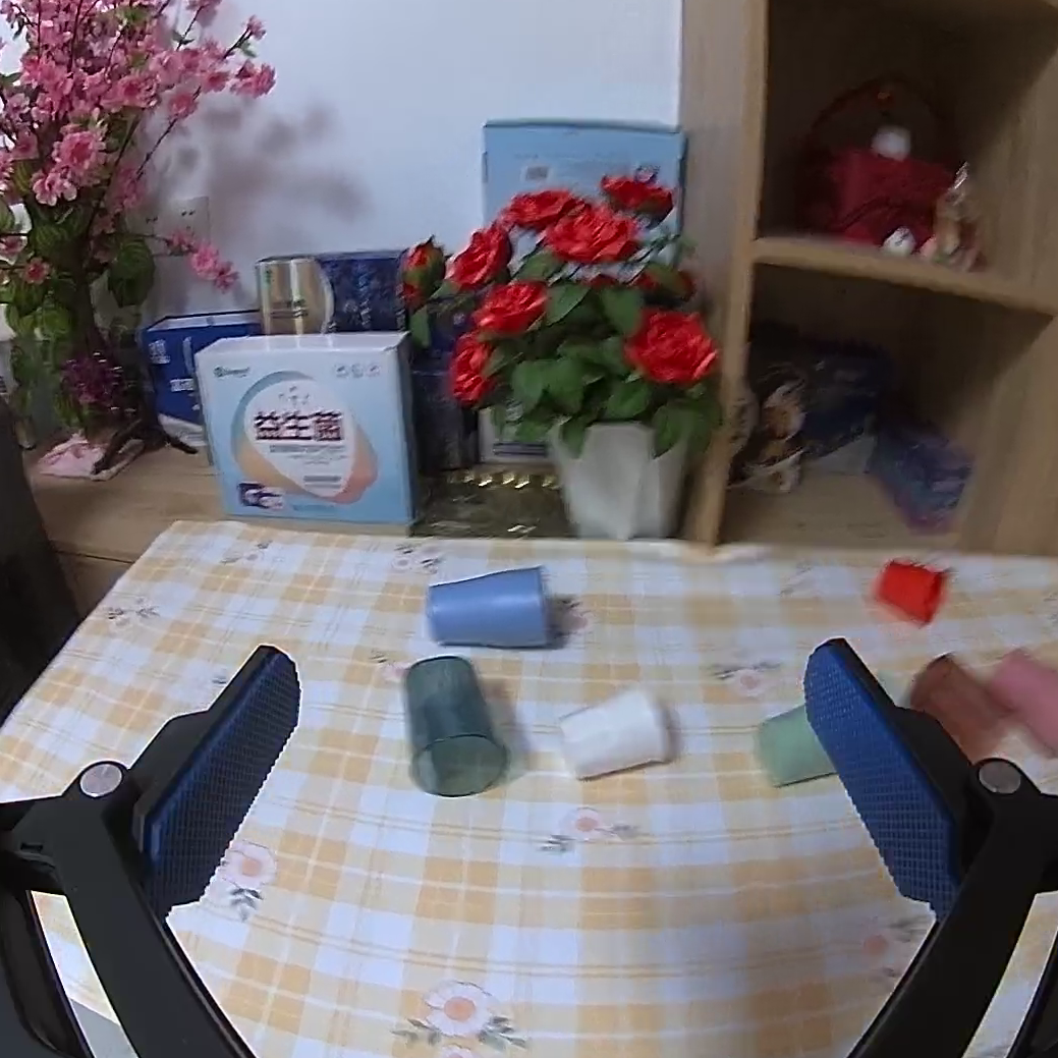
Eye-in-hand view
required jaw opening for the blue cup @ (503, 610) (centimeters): 7
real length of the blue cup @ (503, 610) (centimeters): 11
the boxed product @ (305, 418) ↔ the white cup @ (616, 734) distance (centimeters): 54
